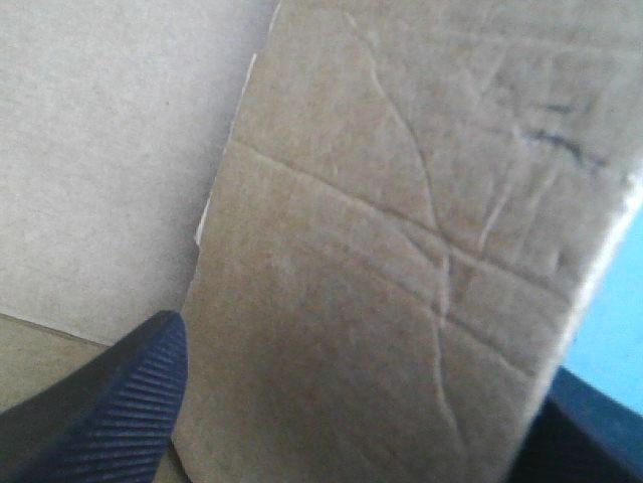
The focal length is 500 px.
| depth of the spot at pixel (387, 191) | 0.103 m |
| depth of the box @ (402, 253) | 0.098 m |
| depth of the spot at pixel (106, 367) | 0.090 m |
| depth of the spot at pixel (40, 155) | 0.174 m |
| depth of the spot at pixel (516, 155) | 0.084 m |
